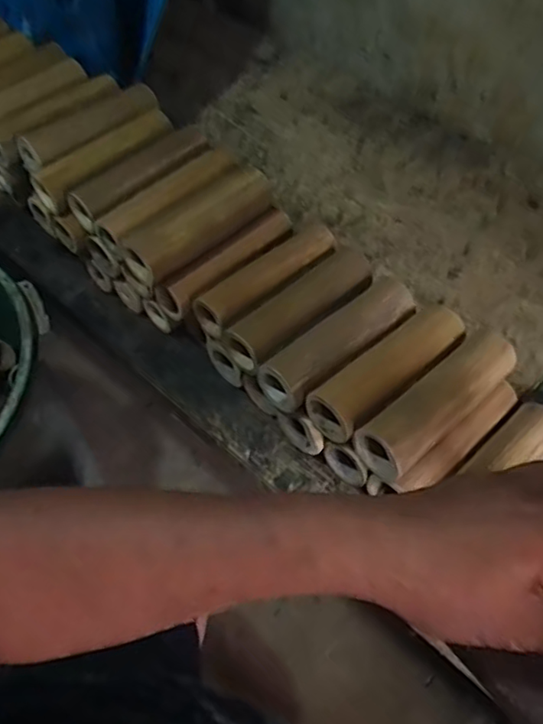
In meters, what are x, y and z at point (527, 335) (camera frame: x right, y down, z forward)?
(0.312, -0.033, 0.732)

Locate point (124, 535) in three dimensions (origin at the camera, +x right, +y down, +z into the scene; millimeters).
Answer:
(-74, 88, 296)

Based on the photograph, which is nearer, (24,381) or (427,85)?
(24,381)

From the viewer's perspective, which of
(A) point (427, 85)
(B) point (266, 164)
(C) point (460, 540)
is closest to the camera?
(C) point (460, 540)

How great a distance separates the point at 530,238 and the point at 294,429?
46.6 centimetres

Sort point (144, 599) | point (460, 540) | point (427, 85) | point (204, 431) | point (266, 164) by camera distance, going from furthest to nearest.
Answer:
point (427, 85) → point (266, 164) → point (204, 431) → point (144, 599) → point (460, 540)

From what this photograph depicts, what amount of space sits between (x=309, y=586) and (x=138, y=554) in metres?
0.086

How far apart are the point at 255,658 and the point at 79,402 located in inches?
25.99

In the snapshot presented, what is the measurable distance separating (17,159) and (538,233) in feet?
2.310

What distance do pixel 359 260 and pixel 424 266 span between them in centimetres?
17.8

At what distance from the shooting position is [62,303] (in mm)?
762

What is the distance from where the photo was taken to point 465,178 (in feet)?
2.972

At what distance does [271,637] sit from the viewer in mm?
1006

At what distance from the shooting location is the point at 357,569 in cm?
27.4

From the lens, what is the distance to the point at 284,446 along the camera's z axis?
0.626 m

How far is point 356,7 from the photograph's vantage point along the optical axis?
99.0cm

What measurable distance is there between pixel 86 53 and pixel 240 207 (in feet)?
1.436

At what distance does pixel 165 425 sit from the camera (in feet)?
4.188

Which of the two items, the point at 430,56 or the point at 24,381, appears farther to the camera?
the point at 430,56

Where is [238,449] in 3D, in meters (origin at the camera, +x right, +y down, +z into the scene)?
(-0.035, 0.092, 0.622)

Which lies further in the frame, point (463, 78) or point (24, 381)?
point (463, 78)

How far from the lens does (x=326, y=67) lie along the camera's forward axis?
1068 mm

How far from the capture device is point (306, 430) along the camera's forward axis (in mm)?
592
